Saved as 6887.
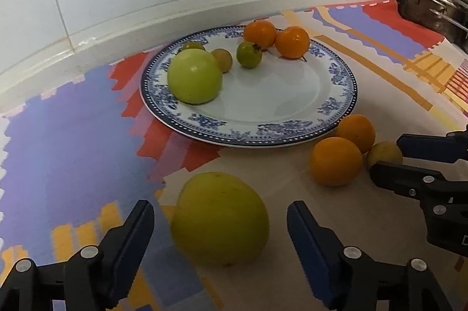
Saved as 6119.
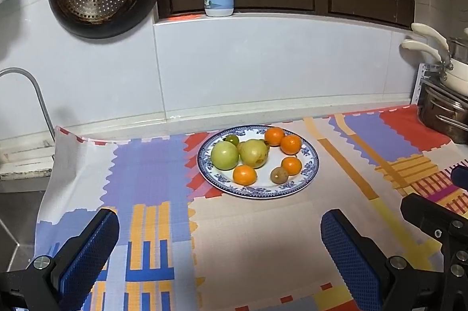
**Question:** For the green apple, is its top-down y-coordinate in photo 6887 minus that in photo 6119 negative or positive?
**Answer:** Negative.

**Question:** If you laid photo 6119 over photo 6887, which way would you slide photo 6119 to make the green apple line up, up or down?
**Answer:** Up.

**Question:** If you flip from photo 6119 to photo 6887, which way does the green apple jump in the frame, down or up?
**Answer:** Up.

